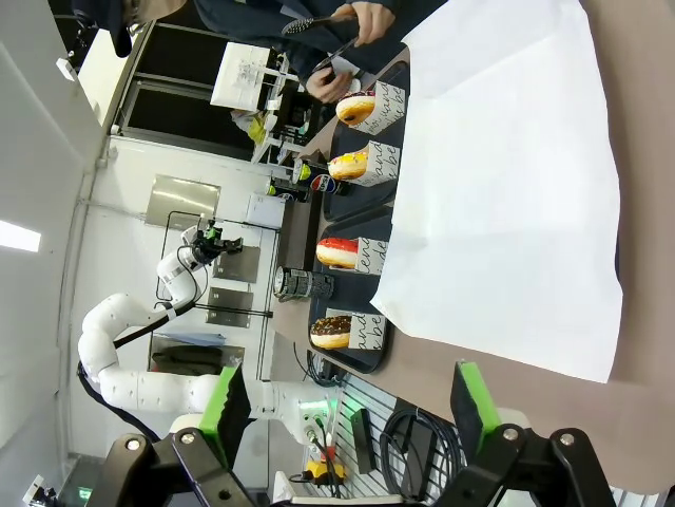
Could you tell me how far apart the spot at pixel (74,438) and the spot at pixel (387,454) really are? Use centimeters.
362.0 centimeters
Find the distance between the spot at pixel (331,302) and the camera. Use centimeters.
76.2 centimeters
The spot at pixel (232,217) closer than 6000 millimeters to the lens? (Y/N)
Y
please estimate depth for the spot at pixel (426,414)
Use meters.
0.630 meters
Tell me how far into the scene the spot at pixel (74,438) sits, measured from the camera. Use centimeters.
286.4 centimeters
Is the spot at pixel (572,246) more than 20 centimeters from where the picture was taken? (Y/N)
Y
